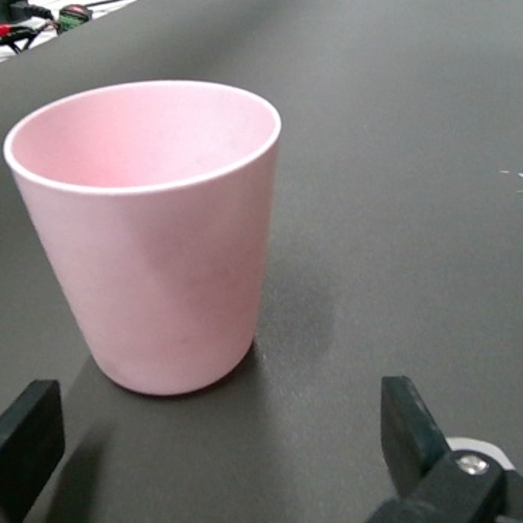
Distance from the end of the fingers to the cup, please.
Answer:
It measures 67 millimeters.
